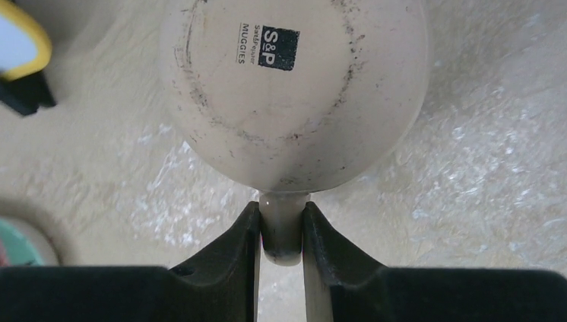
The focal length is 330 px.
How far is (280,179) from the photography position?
0.353 feet

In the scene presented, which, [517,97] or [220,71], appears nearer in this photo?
[220,71]

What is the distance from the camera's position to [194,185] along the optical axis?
0.22 m

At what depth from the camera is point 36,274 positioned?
0.03 metres

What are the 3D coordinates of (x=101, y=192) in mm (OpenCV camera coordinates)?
(-131, 23, 236)

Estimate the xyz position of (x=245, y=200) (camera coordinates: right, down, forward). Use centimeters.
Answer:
(-2.4, 2.5, 21.1)

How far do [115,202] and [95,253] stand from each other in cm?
5.3

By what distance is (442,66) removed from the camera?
0.543 ft

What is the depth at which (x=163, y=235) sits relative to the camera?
233mm

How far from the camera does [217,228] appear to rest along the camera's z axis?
0.725 feet

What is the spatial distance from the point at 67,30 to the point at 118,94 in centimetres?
5.0

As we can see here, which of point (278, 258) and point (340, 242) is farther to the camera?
point (278, 258)

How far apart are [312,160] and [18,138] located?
0.807 ft

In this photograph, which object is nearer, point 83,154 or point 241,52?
point 241,52

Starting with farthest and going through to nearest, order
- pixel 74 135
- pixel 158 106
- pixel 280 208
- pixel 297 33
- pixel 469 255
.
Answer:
pixel 74 135 > pixel 158 106 > pixel 469 255 > pixel 280 208 > pixel 297 33

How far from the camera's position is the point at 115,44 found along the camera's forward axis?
0.671ft

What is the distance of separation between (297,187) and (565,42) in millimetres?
146

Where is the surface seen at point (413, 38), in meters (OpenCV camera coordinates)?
(0.036, -0.034, 0.092)

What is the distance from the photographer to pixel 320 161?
104mm

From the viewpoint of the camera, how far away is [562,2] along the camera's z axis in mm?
148

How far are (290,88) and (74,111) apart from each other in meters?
0.19

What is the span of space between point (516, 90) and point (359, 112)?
0.373ft

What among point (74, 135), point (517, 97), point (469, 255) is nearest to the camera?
point (517, 97)
